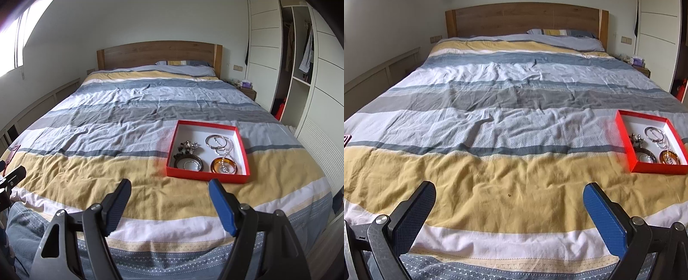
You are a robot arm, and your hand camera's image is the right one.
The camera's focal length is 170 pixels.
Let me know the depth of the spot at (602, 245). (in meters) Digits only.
0.203
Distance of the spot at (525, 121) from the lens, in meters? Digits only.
0.471
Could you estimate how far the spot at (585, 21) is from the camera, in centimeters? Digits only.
149.4
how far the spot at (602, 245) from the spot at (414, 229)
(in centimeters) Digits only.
25.1
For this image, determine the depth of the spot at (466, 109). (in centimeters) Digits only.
53.3
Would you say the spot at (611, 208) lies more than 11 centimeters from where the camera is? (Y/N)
N
